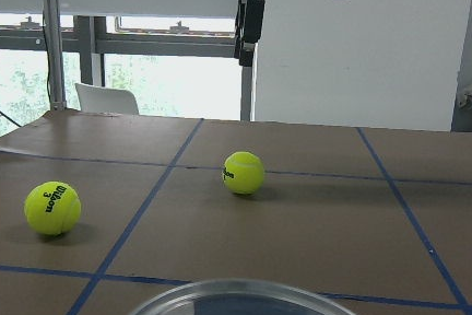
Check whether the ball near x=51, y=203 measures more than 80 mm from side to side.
No
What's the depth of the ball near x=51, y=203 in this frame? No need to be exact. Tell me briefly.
From where the picture was taken, the ball near x=51, y=203 is about 632 mm away.
